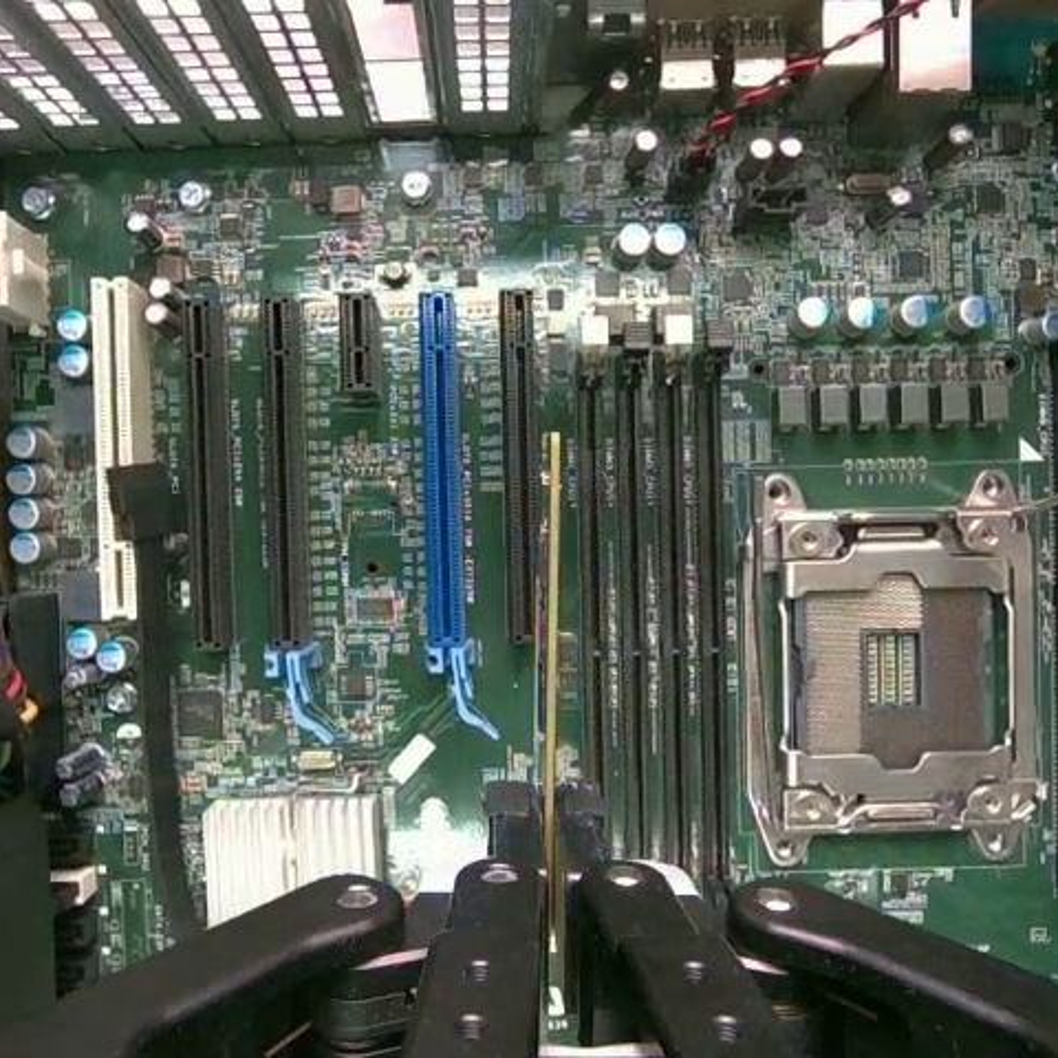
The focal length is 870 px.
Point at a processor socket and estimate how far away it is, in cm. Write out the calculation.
Position in the image: (889, 618)
Endpoints: (887, 511), (896, 830)
Apparent size = sqrt((896 - 887)^2 + (830 - 511)^2) = 319 px
True size: about 8.3 cm
Depth = focal length * true size / apparent size = 870 * 8.3 / 319 = 22.6 cm
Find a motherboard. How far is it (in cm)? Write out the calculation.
Position in the image: (776, 380)
Endpoints: (15, 534), (1056, 548)
Apparent size = sqrt((1056 - 15)^2 + (548 - 534)^2) = 1041 px
True size: about 27.2 cm
Depth = focal length * true size / apparent size = 870 * 27.2 / 1041 = 22.7 cm
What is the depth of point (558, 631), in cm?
22.8
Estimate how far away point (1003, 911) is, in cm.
22.9
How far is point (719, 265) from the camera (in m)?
0.227
